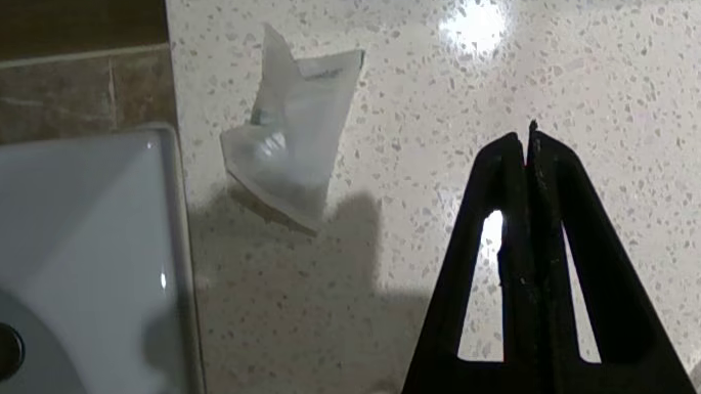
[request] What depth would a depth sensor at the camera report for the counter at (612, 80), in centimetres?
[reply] 34.0
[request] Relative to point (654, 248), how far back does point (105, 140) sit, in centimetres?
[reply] 27.0
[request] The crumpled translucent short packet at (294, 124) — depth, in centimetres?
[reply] 32.2
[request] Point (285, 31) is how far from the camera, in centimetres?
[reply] 35.5
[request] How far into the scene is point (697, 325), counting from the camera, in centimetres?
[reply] 32.6
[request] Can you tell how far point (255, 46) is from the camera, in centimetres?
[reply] 35.6
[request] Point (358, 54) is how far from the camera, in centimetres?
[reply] 34.1
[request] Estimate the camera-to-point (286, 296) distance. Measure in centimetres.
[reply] 34.6
